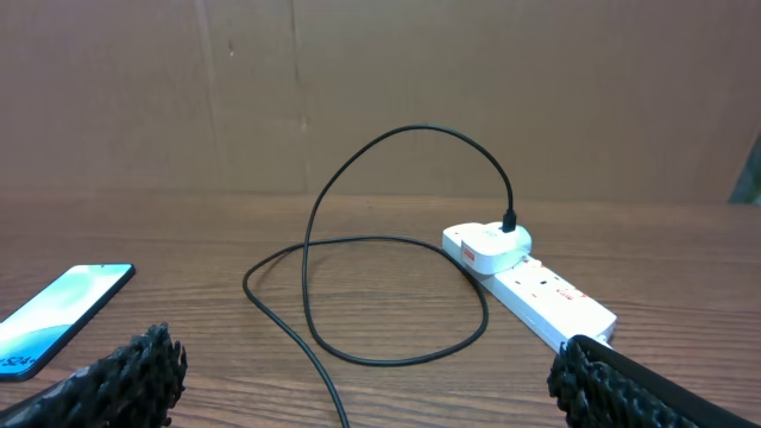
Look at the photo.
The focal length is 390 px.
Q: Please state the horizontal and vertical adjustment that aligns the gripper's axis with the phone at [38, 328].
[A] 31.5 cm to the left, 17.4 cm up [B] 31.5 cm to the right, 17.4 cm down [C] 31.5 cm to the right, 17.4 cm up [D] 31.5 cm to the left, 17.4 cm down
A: D
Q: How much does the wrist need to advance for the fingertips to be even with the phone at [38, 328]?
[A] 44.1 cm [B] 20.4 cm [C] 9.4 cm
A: B
